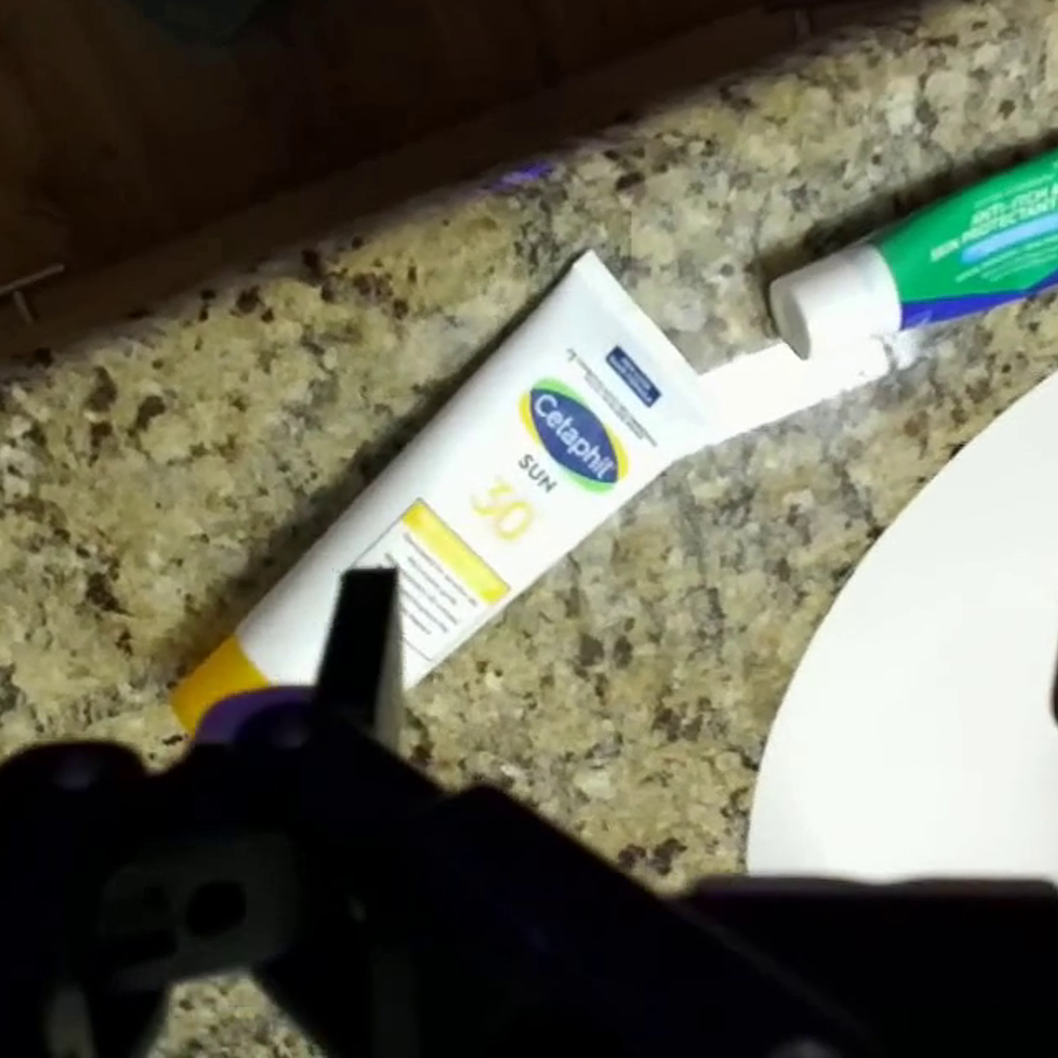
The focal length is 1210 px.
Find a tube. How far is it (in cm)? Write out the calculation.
Location: (574, 415)
Opposite edges: (376, 478), (508, 602)
Apparent size = √((508 - 376)² + (602 - 478)²) = 181 px
Physical size ≈ 4.7 cm
Distance = focal length × physical size / apparent size = 1210 × 4.7 / 181 = 31.4 cm
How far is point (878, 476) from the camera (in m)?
0.343
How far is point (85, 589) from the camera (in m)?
0.334
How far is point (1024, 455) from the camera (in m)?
0.344
